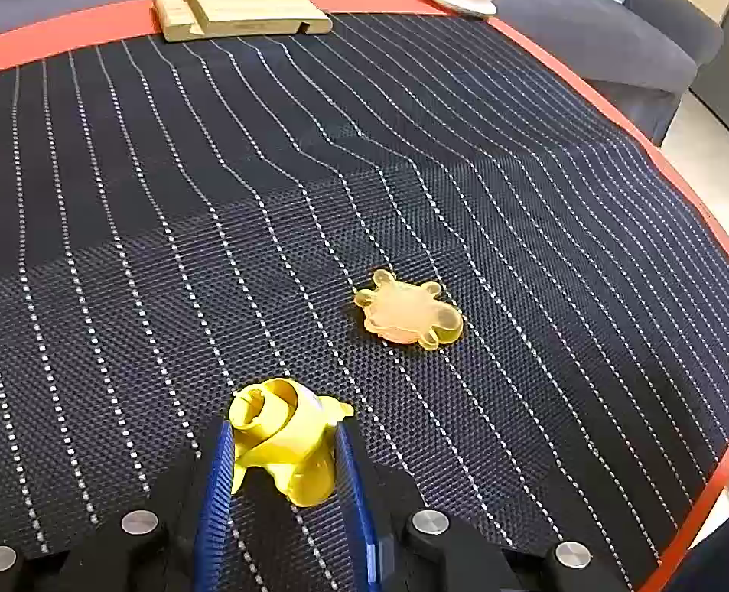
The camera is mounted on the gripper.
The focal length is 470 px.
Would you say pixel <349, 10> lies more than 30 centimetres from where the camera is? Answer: Yes
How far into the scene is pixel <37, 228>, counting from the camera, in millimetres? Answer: 165 millimetres
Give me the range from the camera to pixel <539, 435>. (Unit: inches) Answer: 6.9 inches
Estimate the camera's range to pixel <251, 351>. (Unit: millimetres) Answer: 162 millimetres
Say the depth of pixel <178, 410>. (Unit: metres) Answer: 0.143 metres
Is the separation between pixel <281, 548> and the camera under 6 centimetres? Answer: No
